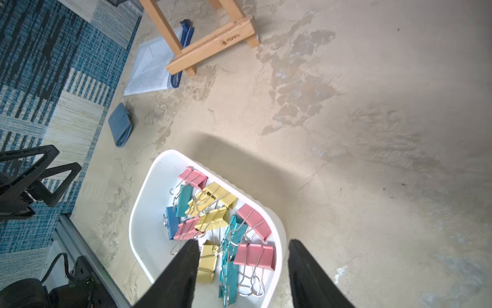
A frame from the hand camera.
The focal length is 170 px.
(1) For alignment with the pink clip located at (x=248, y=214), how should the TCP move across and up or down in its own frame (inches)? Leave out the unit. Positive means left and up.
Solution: -0.3, -3.7
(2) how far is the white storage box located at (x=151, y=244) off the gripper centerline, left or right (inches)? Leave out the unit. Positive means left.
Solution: 6.1
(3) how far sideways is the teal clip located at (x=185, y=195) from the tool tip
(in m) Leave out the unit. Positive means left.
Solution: 0.104
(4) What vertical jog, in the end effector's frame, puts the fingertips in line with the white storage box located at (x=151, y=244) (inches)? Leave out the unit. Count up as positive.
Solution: -6.7
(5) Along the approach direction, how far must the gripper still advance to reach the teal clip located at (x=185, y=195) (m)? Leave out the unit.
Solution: 0.181
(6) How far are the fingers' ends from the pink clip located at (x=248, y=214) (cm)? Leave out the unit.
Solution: 15.2
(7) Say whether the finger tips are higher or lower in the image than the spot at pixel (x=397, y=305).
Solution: Higher
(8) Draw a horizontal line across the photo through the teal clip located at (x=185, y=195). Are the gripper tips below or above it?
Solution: Below
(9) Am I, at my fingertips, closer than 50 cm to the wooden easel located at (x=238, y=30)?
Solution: Yes
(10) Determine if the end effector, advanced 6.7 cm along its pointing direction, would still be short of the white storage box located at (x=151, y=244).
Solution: Yes
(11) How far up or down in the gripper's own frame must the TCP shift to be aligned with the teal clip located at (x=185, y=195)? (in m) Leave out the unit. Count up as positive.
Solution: -0.114
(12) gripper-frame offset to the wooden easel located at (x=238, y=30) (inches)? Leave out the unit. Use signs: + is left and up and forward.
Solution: 0.4, 5.0, 10.6
